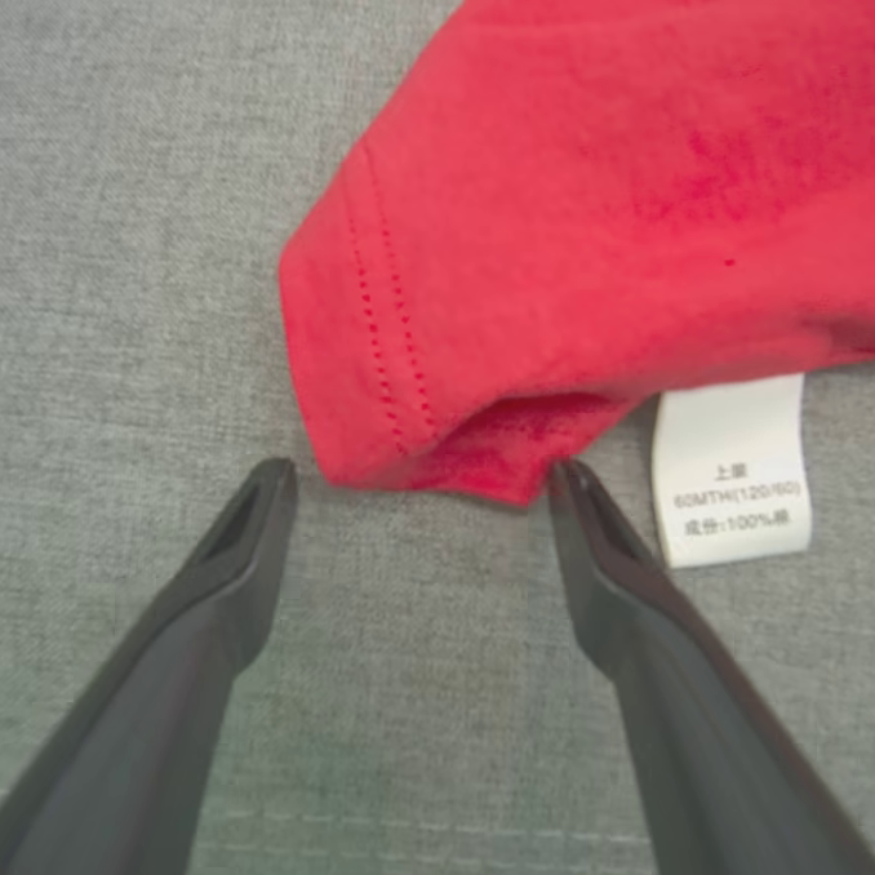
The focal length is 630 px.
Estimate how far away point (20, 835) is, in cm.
5.4
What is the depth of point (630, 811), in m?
0.101
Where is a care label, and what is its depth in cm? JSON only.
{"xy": [731, 471], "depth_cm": 10.6}
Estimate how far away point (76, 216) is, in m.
0.114
